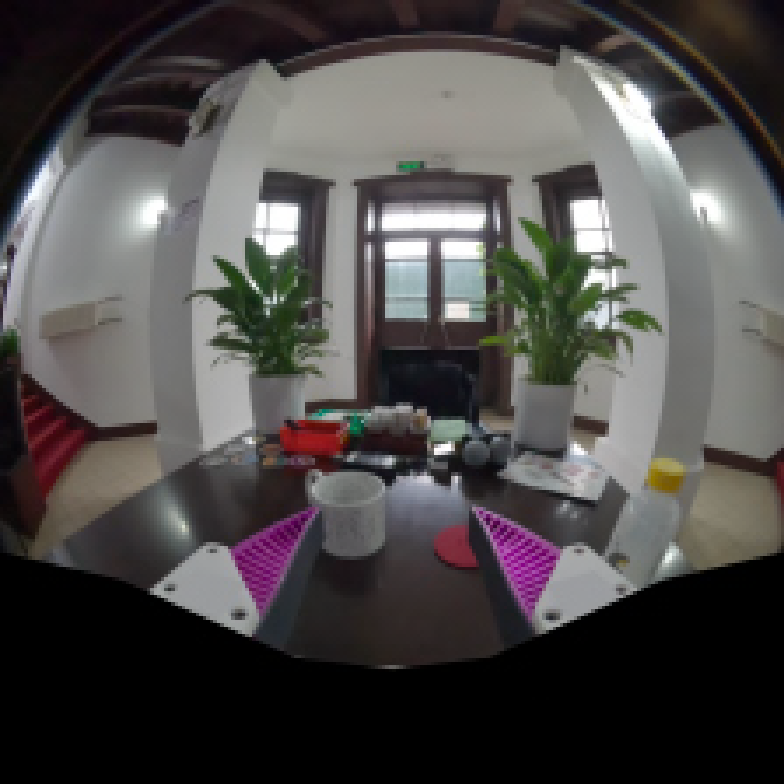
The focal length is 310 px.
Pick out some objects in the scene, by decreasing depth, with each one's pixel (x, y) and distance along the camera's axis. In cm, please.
- black chair: [446, 390]; 112.6 cm
- white plant pot: [274, 400]; 74.6 cm
- potted green plant: [264, 327]; 67.0 cm
- white plant pot: [544, 414]; 64.3 cm
- potted green plant: [558, 306]; 64.3 cm
- red tray: [316, 435]; 64.0 cm
- red round coaster: [453, 544]; 35.3 cm
- white mug: [348, 526]; 31.9 cm

